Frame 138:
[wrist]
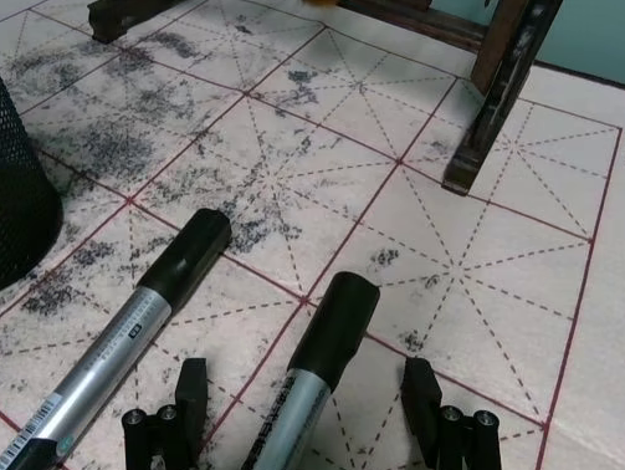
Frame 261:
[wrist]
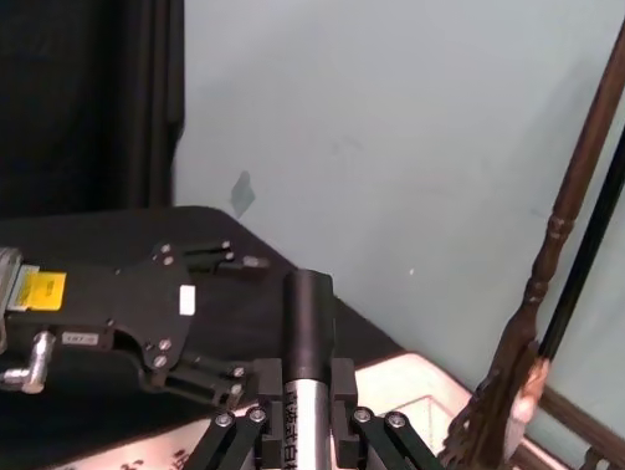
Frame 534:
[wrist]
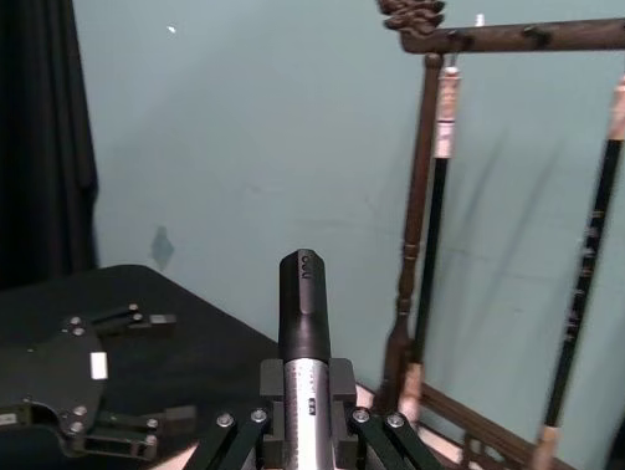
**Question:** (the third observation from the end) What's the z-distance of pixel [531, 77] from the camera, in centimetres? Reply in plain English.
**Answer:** In camera coordinates, pixel [531, 77] has a depth of 32.6 centimetres.

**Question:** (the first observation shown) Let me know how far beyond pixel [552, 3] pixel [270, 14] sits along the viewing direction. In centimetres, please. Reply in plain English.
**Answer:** Depth-wise, pixel [270, 14] exceeds pixel [552, 3] by 14.8 centimetres.

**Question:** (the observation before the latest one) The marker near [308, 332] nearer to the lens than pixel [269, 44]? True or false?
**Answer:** True

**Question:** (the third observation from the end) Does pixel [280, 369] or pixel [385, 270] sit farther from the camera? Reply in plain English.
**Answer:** From the camera's viewpoint, the farther of pixel [280, 369] and pixel [385, 270] is pixel [385, 270].

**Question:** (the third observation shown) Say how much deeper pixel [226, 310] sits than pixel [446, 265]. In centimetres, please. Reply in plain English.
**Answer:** The difference in camera distance, pixel [226, 310] minus pixel [446, 265], is 24.0 centimetres.

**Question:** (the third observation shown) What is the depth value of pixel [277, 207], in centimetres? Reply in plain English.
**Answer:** The distance between the camera and pixel [277, 207] comes out to 57.3 centimetres.

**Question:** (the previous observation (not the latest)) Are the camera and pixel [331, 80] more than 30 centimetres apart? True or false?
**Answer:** True

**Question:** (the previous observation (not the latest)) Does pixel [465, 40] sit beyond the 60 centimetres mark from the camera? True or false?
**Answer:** False

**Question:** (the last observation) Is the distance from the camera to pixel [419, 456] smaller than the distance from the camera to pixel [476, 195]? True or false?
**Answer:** True

